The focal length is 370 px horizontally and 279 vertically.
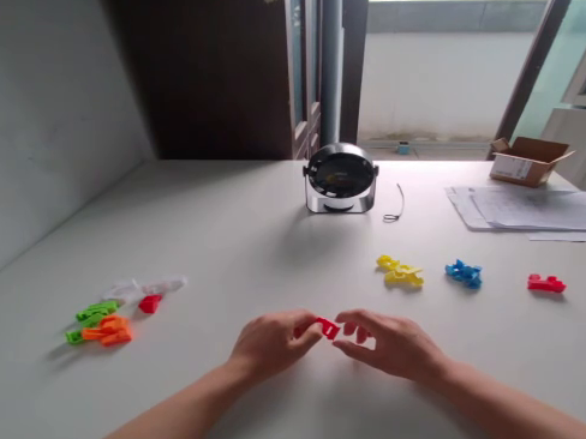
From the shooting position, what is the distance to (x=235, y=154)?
119.9cm

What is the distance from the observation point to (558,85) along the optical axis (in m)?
1.842

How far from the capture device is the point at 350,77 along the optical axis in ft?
6.474

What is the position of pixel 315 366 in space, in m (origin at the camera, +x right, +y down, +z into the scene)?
(0.028, 0.246, 0.445)

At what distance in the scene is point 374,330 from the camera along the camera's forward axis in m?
0.407

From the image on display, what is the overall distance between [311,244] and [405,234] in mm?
190

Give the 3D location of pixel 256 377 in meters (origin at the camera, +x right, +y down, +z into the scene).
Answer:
(-0.041, 0.231, 0.391)

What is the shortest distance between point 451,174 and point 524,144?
187 mm

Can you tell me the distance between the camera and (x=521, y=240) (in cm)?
69.4

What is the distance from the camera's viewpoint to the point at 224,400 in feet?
1.211

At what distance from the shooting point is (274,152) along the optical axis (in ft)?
3.851

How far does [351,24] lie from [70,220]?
160.4 cm

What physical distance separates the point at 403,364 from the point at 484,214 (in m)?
0.550

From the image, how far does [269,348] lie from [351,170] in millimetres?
511

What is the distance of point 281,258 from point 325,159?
0.921 ft

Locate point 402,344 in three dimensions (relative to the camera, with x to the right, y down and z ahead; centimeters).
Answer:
(12.3, 18.6, 39.4)

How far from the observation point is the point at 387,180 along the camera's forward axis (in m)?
1.020

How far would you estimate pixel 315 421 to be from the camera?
0.377 metres
